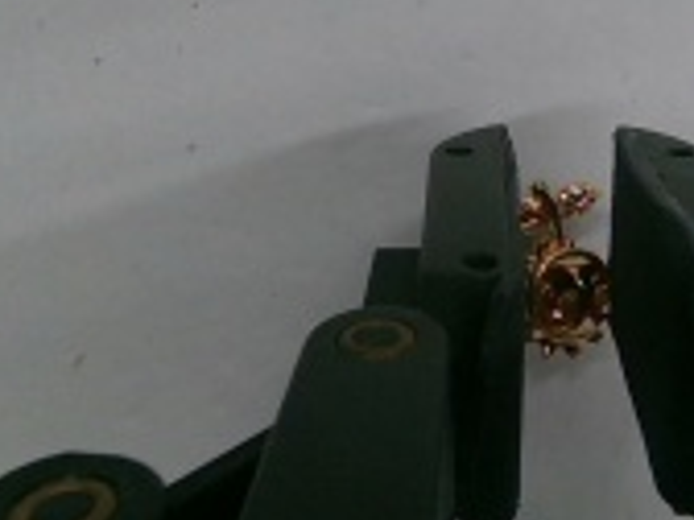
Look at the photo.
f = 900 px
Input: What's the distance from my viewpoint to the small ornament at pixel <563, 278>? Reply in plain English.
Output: The camera sees the small ornament at pixel <563, 278> at a depth of 0.102 metres.
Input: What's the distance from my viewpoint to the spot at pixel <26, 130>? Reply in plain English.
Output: The camera sees the spot at pixel <26, 130> at a depth of 0.119 metres.
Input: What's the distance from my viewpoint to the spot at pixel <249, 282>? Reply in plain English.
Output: The camera sees the spot at pixel <249, 282> at a depth of 0.118 metres.
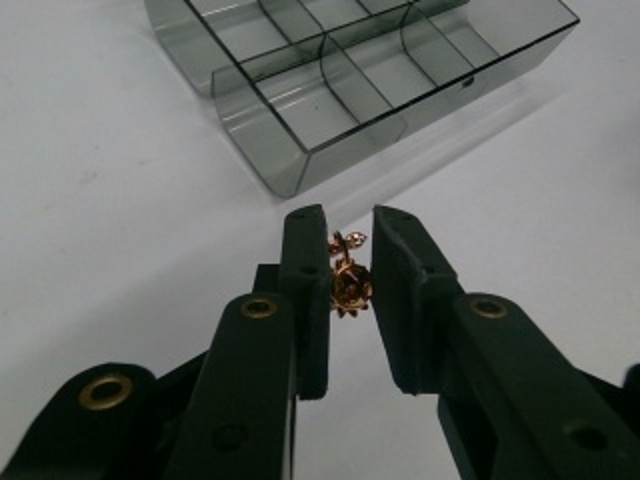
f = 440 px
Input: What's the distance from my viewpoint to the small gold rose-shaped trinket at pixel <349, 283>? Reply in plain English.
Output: The camera sees the small gold rose-shaped trinket at pixel <349, 283> at a depth of 0.110 metres.
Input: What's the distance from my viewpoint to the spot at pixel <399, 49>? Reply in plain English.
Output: The camera sees the spot at pixel <399, 49> at a depth of 0.245 metres.
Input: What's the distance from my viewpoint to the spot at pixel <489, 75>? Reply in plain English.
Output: The camera sees the spot at pixel <489, 75> at a depth of 0.202 metres.
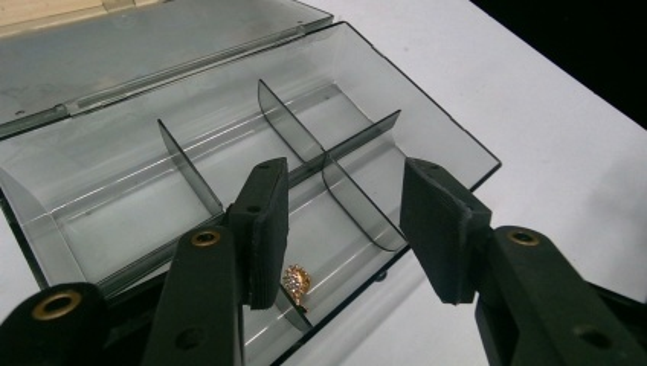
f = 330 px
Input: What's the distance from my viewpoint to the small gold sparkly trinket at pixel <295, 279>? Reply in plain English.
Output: The camera sees the small gold sparkly trinket at pixel <295, 279> at a depth of 0.147 metres.
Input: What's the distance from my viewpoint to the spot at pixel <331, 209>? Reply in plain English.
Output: The camera sees the spot at pixel <331, 209> at a depth of 0.180 metres.
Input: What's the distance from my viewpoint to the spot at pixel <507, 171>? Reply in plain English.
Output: The camera sees the spot at pixel <507, 171> at a depth of 0.225 metres.
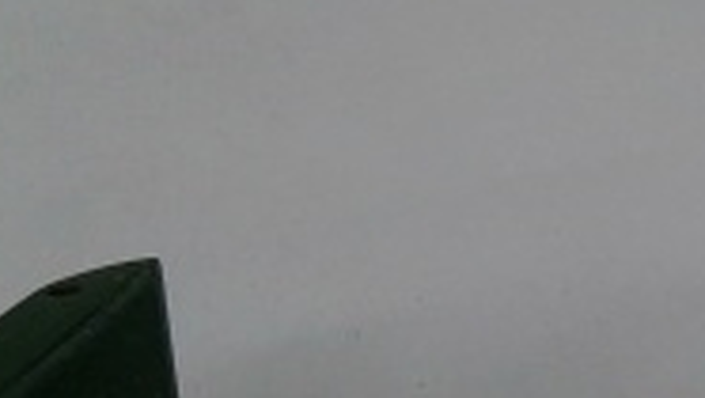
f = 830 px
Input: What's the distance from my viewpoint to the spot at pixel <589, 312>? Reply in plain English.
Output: The camera sees the spot at pixel <589, 312> at a depth of 0.158 metres.
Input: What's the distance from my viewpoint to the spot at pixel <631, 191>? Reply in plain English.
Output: The camera sees the spot at pixel <631, 191> at a depth of 0.178 metres.
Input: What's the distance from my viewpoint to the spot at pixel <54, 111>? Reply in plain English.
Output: The camera sees the spot at pixel <54, 111> at a depth of 0.201 metres.
